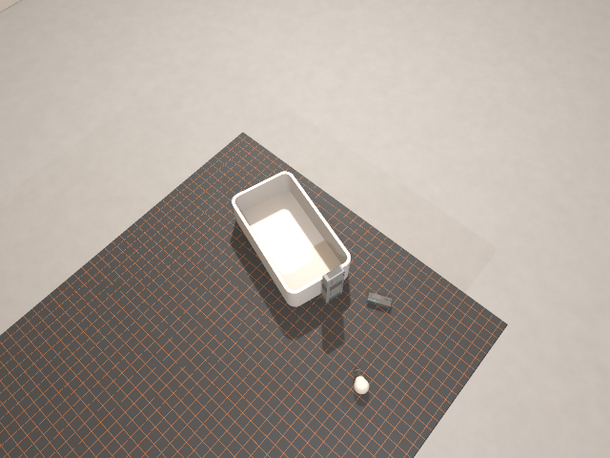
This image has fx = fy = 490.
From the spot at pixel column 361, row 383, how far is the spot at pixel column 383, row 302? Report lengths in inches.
about 7.1in
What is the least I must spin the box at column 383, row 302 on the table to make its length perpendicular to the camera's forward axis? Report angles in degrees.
about 17 deg
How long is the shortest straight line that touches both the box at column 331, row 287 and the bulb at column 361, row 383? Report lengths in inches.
about 6.2in
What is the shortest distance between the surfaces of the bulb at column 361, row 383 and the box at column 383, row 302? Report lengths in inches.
about 5.8in
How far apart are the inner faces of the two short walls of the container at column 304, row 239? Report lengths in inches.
about 10.3in
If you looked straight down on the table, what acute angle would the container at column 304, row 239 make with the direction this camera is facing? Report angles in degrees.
about 30 deg
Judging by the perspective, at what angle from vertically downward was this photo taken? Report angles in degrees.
about 29 deg
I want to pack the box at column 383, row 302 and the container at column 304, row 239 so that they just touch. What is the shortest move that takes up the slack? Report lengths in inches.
about 2.4in
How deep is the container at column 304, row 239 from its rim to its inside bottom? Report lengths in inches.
about 2.8in
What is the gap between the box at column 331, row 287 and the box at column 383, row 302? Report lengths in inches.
about 2.2in
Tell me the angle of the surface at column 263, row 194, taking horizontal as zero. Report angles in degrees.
about 90 deg
